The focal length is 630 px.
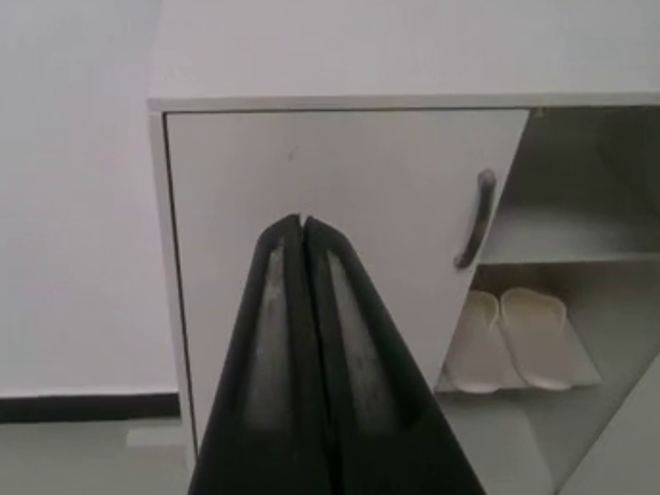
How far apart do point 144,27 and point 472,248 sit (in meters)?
0.410

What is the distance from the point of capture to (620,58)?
50.2 cm

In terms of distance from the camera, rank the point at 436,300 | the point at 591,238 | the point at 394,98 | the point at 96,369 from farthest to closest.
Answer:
the point at 96,369, the point at 591,238, the point at 436,300, the point at 394,98

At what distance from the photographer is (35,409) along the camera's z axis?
1.077m

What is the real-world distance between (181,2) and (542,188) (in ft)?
1.517

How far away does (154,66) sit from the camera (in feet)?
1.376

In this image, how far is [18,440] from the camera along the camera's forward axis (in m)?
1.075

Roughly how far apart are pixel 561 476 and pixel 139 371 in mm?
680

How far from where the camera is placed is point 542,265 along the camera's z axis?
98.8cm

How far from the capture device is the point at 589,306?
874 millimetres

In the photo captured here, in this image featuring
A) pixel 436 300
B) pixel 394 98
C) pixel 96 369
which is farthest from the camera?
pixel 96 369

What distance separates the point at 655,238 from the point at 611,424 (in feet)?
0.783

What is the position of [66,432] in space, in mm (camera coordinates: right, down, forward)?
(-485, 341, 1099)

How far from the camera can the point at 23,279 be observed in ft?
2.880

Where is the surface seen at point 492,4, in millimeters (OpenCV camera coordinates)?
(136, -207, 564)

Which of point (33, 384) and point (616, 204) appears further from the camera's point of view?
point (33, 384)

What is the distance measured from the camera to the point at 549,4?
0.577 meters

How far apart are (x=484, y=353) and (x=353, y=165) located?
47.3cm

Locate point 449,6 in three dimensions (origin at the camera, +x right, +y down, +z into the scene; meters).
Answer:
(0.098, -0.201, 0.549)

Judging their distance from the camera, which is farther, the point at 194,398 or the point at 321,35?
the point at 194,398

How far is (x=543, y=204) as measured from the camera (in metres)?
0.739

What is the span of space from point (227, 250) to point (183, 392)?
0.188 metres

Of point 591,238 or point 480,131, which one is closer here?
point 480,131
